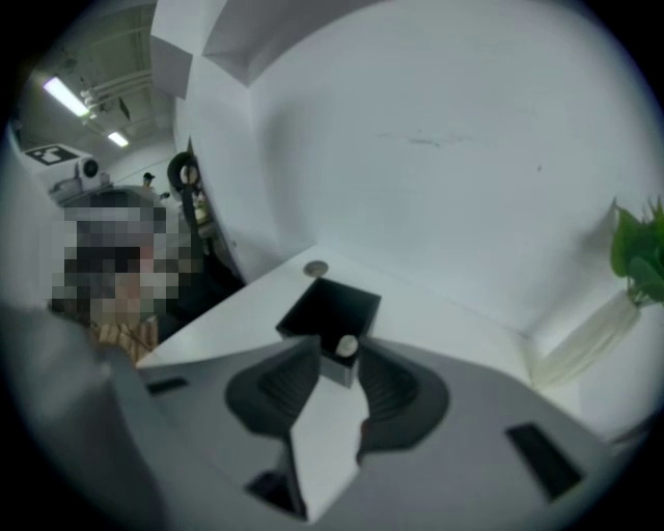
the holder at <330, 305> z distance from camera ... 215 millimetres
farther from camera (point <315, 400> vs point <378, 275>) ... point <378, 275>
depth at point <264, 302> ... 315 millimetres
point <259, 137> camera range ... 432 millimetres
